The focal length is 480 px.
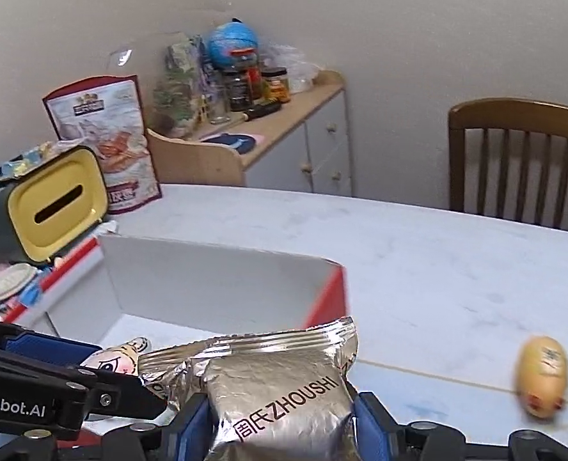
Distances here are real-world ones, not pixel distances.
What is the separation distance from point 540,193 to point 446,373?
2.882 feet

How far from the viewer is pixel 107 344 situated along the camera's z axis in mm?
494

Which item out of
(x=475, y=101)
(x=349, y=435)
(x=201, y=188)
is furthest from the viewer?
(x=475, y=101)

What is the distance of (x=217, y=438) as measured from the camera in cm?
12.5

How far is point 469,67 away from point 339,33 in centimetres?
34.7

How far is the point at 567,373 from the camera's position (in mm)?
333

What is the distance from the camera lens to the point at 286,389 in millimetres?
142

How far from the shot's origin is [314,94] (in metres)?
1.18

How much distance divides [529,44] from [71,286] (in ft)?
3.64

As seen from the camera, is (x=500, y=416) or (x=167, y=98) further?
(x=167, y=98)

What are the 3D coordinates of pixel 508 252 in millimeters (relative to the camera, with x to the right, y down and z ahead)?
(278, 22, 548)

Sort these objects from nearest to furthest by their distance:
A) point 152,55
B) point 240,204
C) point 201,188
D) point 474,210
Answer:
1. point 240,204
2. point 201,188
3. point 152,55
4. point 474,210

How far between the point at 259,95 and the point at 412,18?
1.433 feet

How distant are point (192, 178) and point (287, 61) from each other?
1.638 feet

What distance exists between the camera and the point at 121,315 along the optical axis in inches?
20.99

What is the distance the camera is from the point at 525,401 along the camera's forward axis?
34.0 centimetres

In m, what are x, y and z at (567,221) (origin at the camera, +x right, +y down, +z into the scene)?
(0.724, -0.042, 1.079)

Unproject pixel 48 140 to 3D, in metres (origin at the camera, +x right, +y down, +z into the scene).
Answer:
(-0.437, -0.179, 0.811)

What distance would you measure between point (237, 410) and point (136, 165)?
68.2 centimetres

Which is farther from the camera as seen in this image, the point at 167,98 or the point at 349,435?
the point at 167,98

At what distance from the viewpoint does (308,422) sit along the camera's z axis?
0.13m

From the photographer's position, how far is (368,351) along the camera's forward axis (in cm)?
44.2

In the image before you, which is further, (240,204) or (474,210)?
(474,210)
